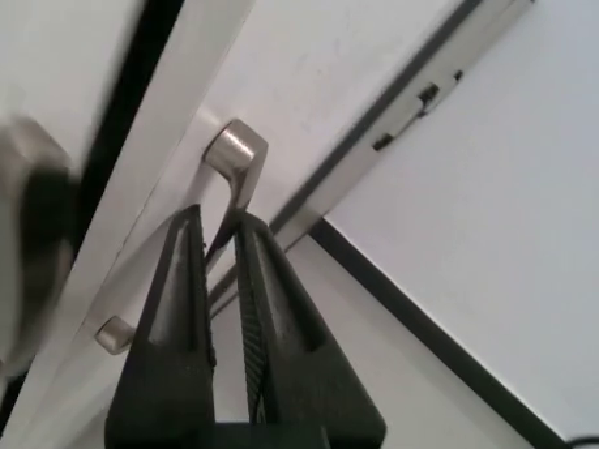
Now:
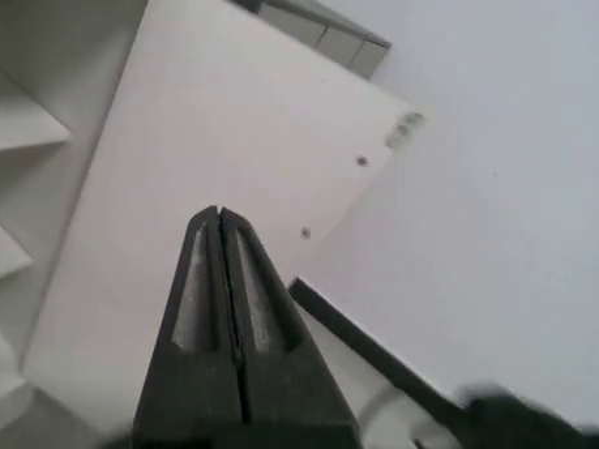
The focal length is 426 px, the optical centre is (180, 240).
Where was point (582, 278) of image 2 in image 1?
out of view
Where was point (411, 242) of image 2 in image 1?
[512, 231]
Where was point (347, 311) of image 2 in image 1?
[418, 295]
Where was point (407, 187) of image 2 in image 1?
[523, 169]
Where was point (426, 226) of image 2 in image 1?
[535, 216]
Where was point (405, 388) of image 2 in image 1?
[469, 380]
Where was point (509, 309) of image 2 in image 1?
out of view
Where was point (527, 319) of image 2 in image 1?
out of view
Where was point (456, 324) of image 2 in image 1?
[545, 324]
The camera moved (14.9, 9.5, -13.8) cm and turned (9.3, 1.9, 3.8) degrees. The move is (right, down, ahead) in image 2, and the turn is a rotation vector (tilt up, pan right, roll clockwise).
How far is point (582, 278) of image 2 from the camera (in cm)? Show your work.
Same point in image 1: out of view, so can't triangulate
Estimated depth ≈ 104.9 cm
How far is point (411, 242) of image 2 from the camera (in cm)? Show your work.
Same point in image 1: (512, 231)
Lens distortion: too large to triangulate
Estimated depth ≈ 124.6 cm
